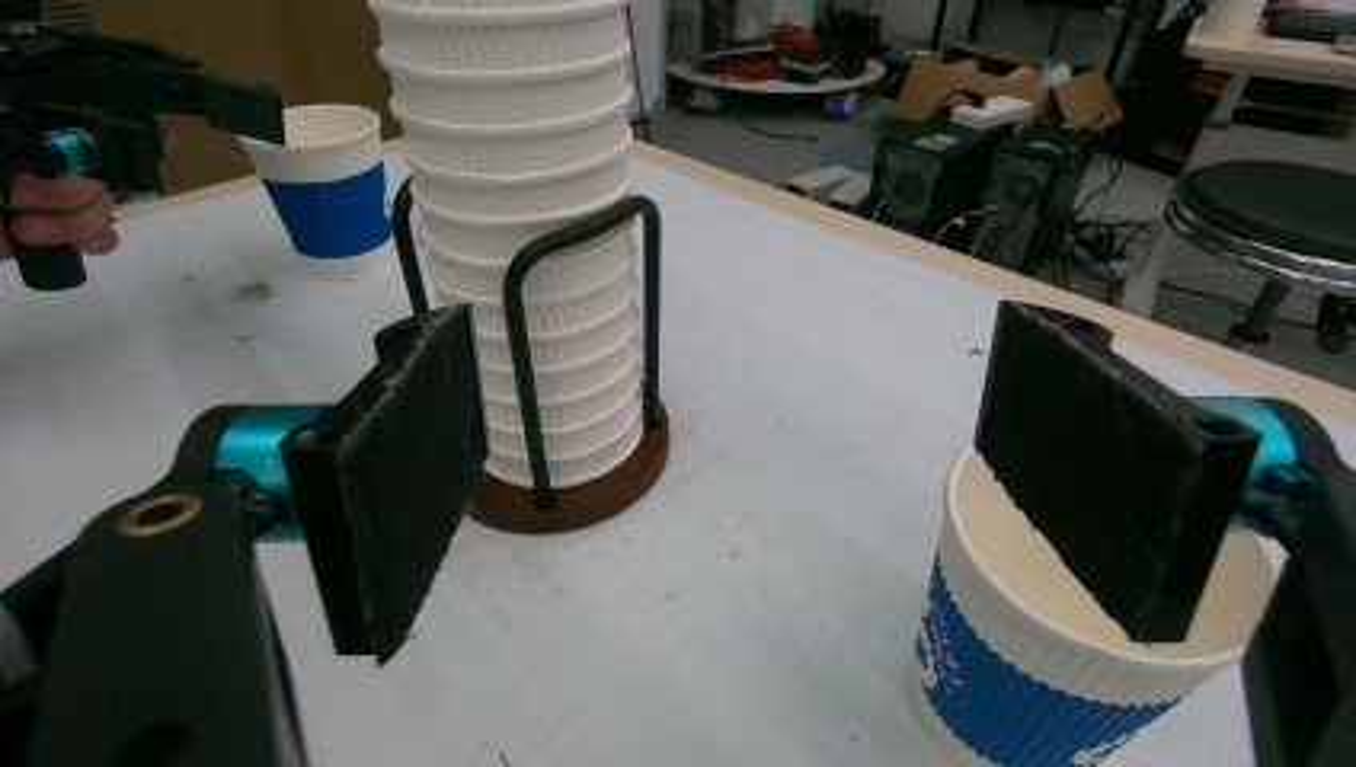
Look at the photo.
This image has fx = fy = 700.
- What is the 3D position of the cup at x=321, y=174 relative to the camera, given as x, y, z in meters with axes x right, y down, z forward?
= (-0.211, -0.123, 0.409)
